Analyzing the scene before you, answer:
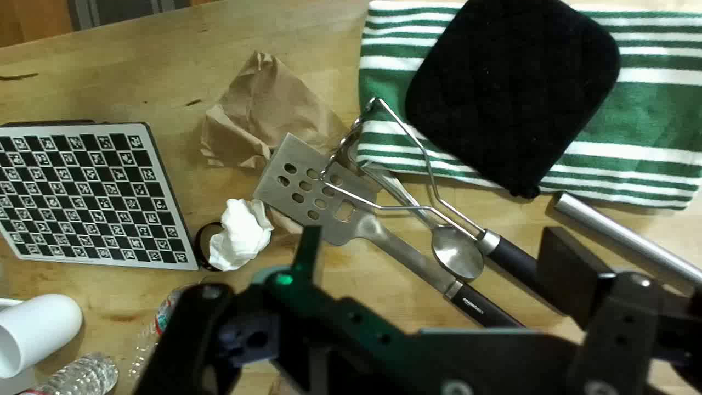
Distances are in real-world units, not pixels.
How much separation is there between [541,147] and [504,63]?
8.9 centimetres

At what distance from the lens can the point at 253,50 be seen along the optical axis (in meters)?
0.460

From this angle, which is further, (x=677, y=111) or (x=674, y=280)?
(x=674, y=280)

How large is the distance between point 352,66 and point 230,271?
0.300 metres

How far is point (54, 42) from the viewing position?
52.5cm

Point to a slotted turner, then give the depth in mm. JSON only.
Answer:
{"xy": [329, 192], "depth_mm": 466}

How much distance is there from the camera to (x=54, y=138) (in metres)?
0.479

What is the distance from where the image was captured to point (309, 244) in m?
0.138

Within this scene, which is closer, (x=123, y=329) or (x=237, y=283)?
(x=237, y=283)

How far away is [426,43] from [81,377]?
0.629m

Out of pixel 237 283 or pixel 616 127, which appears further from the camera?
pixel 237 283

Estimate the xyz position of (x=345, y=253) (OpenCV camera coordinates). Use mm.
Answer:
(-9, 65, 483)

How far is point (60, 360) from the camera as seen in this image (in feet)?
2.080

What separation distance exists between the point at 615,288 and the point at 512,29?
338 mm

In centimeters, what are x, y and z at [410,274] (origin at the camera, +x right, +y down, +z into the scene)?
(6.6, 8.7, 46.9)

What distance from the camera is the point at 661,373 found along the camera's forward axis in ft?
1.401

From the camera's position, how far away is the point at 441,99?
0.408 meters

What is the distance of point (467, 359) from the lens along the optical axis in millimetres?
87
